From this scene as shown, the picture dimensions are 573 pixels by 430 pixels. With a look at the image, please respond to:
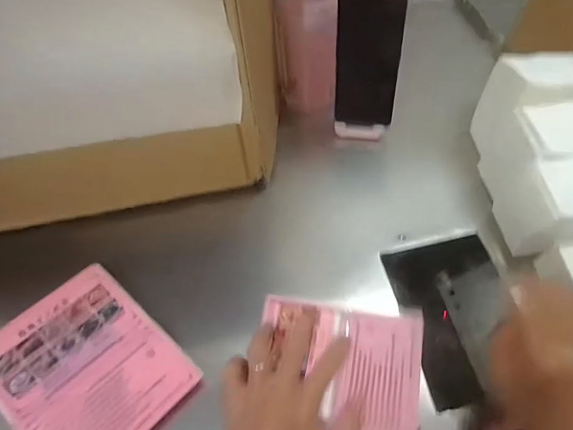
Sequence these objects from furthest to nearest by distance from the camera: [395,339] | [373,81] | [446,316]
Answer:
[446,316] → [373,81] → [395,339]

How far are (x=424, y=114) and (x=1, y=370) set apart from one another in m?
0.56

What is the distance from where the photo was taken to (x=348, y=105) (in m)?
0.51

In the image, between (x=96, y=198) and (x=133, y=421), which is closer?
(x=133, y=421)

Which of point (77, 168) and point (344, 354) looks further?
point (77, 168)

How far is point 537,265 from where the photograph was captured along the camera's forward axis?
380 millimetres

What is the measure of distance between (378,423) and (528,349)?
14.9cm

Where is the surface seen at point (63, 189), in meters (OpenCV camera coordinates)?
(-0.268, -0.031, 0.537)

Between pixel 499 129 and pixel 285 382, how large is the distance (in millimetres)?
371

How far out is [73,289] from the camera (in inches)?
16.28

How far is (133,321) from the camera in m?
0.40

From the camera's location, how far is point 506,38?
22.36 inches

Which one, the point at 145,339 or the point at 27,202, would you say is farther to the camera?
the point at 27,202

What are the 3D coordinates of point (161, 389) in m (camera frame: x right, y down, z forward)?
(-0.104, 0.153, 0.358)

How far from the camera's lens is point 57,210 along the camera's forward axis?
1.751 ft

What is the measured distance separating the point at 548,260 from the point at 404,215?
22.2cm

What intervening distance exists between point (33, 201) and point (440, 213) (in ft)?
1.72

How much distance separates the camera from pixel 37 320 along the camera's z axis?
398 millimetres

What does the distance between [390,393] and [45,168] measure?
1.561 ft

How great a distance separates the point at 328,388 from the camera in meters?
0.34

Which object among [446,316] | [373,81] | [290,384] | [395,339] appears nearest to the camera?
[290,384]

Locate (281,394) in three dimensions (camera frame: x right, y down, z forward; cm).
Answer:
(-0.1, 15.3, 33.1)

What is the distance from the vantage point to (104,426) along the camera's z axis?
1.137ft
